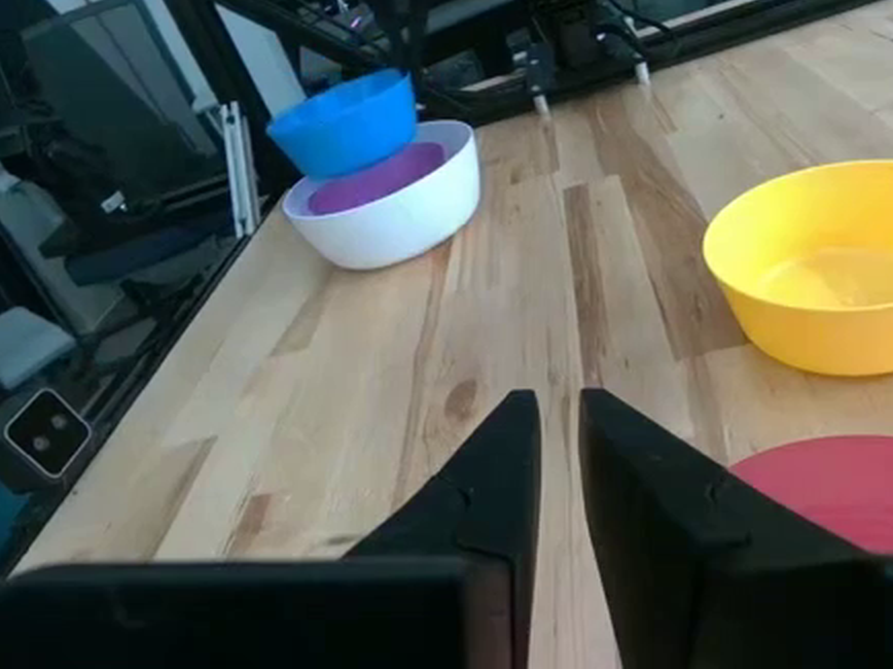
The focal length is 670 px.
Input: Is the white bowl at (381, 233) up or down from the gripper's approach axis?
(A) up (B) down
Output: B
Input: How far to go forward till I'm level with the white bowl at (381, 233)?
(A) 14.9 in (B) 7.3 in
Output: A
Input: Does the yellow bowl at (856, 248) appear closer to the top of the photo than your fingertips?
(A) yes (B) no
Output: A
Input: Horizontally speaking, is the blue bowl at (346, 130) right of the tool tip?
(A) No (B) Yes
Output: A
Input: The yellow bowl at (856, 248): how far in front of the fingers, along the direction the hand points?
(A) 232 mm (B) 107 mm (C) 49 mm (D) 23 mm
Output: A
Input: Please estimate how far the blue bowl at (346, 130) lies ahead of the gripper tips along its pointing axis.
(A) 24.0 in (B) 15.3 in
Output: B
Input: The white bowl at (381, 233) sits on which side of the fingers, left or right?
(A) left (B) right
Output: A
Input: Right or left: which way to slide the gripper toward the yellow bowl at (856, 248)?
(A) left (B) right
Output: B
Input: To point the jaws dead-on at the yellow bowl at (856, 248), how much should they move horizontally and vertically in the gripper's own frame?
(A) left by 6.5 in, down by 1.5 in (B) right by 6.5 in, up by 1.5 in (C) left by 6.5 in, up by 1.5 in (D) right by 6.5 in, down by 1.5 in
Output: D
